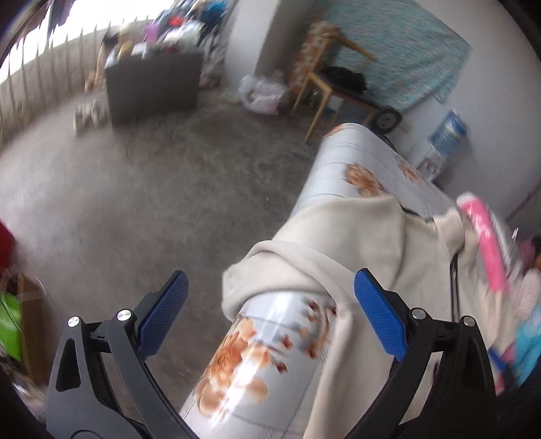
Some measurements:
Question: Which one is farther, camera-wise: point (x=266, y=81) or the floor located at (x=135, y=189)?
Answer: point (x=266, y=81)

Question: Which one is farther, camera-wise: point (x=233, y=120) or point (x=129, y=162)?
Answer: point (x=233, y=120)

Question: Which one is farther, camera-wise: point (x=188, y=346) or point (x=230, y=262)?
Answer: point (x=230, y=262)

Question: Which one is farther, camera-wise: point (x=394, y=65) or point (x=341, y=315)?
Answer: point (x=394, y=65)

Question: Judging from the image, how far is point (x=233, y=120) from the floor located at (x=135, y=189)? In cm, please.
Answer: 70.3

